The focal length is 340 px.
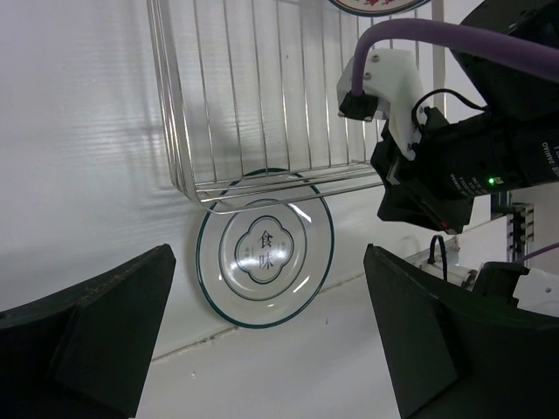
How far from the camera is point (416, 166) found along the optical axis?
0.817ft

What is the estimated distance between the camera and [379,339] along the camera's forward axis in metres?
0.518

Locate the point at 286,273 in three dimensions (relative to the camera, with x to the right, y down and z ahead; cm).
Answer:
(0.4, 7.6, 41.2)

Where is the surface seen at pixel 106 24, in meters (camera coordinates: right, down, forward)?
(-0.149, -0.157, 0.286)

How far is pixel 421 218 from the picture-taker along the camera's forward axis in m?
0.319

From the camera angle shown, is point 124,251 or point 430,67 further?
point 430,67

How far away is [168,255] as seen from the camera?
0.469 ft

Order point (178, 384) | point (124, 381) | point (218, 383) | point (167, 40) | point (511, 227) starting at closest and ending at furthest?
1. point (124, 381)
2. point (167, 40)
3. point (178, 384)
4. point (218, 383)
5. point (511, 227)

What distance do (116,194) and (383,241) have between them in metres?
0.373

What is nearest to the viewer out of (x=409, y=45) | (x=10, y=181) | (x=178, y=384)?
(x=10, y=181)

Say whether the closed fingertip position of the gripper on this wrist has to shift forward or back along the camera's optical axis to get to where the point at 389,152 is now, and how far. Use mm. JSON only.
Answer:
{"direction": "forward", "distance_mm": 110}

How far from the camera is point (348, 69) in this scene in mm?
236

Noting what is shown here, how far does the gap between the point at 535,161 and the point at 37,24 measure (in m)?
0.362

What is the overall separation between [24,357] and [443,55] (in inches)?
25.79

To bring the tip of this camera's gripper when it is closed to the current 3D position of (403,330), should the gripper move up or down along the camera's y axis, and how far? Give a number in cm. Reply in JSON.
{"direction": "down", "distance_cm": 1.8}

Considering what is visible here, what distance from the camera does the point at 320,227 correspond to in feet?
1.404

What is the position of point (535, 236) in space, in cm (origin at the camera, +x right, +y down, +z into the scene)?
(63.1, 6.7, 84.5)

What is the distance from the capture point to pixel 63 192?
0.914ft

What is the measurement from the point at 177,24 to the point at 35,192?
0.195 m

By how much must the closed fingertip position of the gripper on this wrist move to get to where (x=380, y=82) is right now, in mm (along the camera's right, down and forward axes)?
(71, -103, 76)

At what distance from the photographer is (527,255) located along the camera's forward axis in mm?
807

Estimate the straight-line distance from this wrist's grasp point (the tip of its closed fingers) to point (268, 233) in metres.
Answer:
0.244

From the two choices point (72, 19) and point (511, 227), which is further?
point (511, 227)

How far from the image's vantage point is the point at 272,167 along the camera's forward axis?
390 mm

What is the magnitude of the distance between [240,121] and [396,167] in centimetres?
18.4

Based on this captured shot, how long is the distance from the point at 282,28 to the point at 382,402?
0.555 meters

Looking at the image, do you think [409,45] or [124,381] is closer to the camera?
[124,381]
